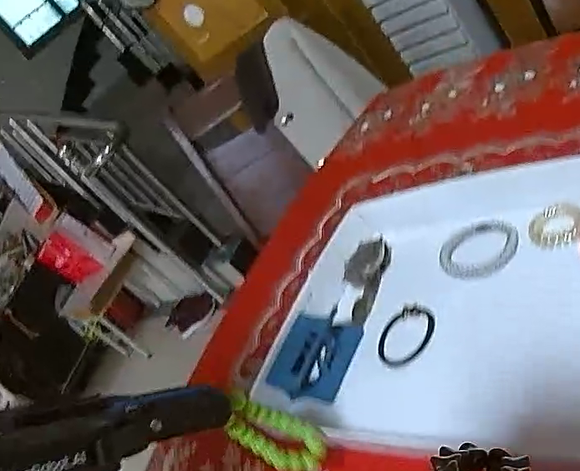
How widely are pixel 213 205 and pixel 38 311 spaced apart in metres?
1.596

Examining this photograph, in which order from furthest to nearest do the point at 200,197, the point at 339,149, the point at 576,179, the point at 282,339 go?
the point at 200,197, the point at 339,149, the point at 282,339, the point at 576,179

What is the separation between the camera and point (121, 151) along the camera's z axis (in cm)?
225.7

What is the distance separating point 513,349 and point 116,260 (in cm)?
263.4

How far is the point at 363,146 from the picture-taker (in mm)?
651

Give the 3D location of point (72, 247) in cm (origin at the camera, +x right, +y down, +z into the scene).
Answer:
(-122.6, -0.7, 272.8)

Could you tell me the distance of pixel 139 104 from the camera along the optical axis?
3607 mm

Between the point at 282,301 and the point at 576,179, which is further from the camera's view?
the point at 282,301

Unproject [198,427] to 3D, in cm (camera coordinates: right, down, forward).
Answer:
(-4.4, 8.2, 21.8)

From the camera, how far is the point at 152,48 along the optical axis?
3569mm

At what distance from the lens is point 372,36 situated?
47.93 inches

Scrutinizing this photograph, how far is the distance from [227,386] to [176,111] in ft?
2.885

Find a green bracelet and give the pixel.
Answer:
(276, 434)

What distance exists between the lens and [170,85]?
11.796 feet

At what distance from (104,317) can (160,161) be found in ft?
3.168

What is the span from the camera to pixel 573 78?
461mm

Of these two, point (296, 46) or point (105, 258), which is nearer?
point (296, 46)

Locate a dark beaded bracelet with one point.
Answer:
(480, 465)

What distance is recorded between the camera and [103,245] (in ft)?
9.128
